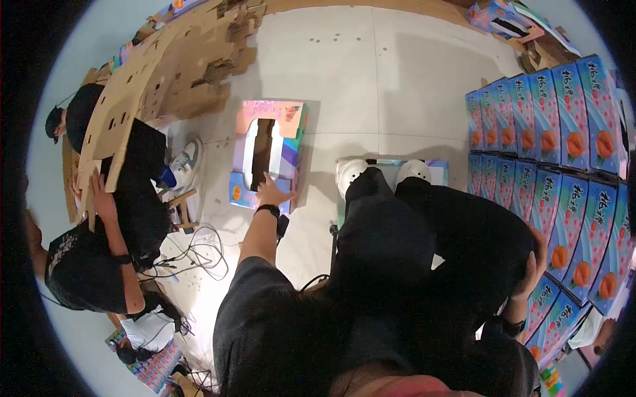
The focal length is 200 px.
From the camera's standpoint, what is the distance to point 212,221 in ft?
2.731

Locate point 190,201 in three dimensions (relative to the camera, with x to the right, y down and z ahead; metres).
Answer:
(-0.714, 0.027, 0.828)

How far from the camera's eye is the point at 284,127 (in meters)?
0.637

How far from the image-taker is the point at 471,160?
0.700 metres

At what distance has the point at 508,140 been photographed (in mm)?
450

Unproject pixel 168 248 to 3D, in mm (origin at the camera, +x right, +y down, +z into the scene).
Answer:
(-1029, 324, 910)

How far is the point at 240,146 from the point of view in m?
0.663

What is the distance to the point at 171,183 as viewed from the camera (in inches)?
26.78

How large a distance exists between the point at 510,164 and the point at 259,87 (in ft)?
3.158

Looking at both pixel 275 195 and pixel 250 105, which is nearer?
pixel 275 195

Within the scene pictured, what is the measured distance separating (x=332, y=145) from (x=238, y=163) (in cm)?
35.7

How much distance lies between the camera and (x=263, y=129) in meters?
0.711

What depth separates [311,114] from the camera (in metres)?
0.717

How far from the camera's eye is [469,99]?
612 millimetres

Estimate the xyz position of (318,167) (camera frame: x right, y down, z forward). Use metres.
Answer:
(-0.061, -0.110, 0.761)

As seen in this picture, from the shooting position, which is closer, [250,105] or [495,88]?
[495,88]

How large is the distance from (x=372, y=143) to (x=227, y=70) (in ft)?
2.284

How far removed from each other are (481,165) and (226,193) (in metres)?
1.060

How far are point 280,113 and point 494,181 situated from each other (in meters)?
0.783

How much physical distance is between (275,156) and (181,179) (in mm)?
501
